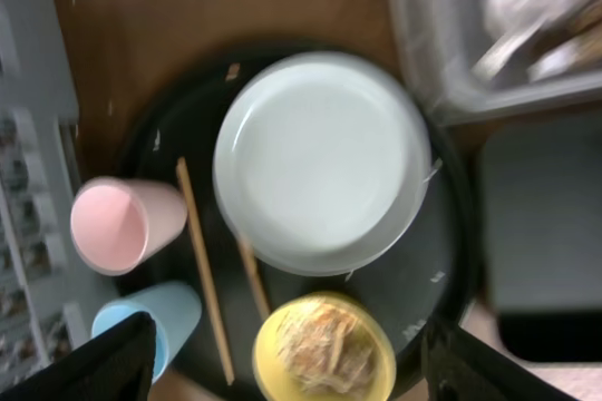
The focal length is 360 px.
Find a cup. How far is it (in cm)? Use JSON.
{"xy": [127, 221], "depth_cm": 33.3}
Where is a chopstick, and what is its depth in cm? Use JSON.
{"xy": [182, 170], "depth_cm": 36.8}
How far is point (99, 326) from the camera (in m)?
0.32
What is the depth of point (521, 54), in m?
0.27
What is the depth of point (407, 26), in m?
0.30
